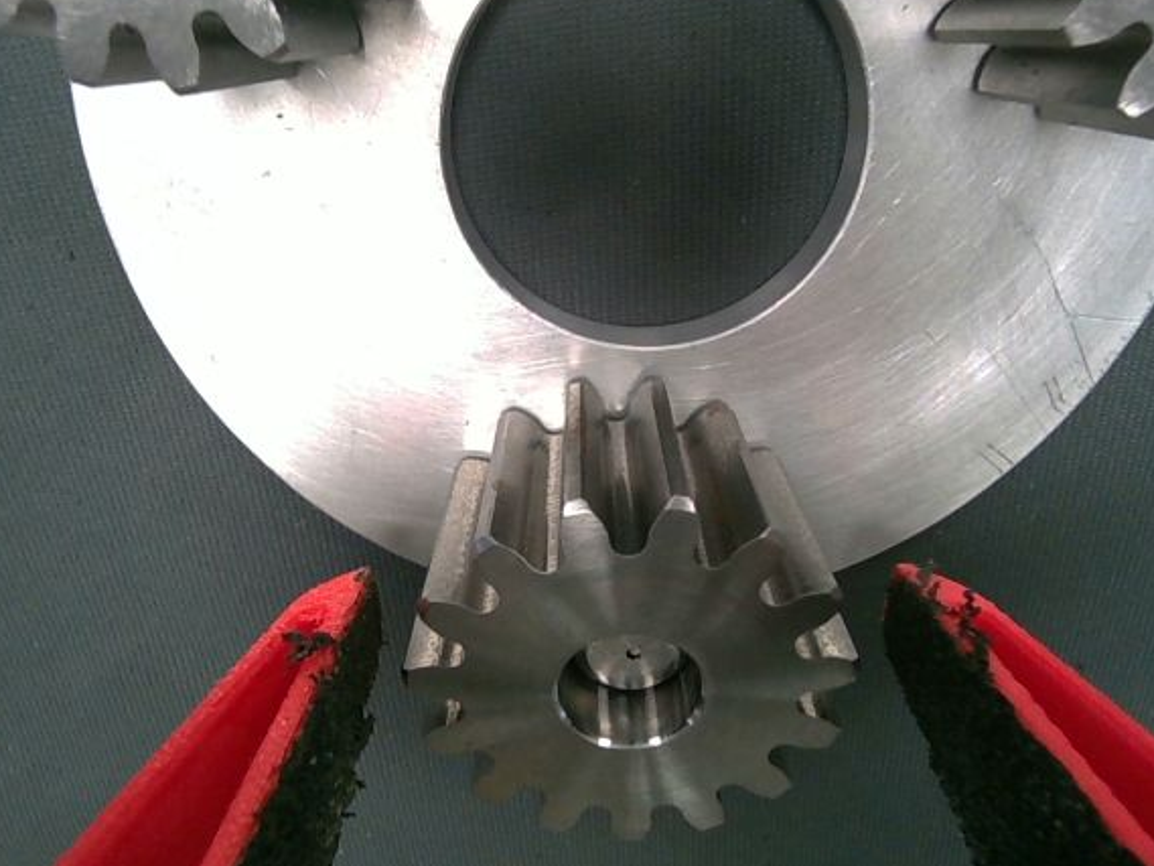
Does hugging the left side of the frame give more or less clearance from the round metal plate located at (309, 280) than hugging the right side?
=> less
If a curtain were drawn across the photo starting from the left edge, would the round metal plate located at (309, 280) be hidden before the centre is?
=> yes
